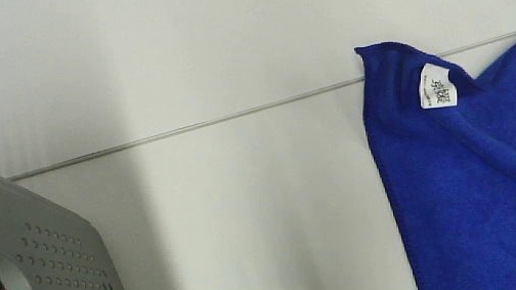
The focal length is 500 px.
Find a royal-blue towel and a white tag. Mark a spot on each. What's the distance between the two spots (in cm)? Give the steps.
Royal-blue towel: at (511, 183), depth ≈ 39.1 cm
White tag: at (438, 93), depth ≈ 40.2 cm
Gap in the image plane ≈ 9.0 cm
Depth gap = 40.2 − 39.1 = 1.1 cm
Distance = √(gap in the image plane² + depth gap²) = √(9.0² + 1.1²) = 9.1 cm
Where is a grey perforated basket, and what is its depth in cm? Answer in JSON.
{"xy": [49, 257], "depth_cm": 26.4}
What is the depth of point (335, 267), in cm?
38.1
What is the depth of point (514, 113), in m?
0.402
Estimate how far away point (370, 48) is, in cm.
41.3
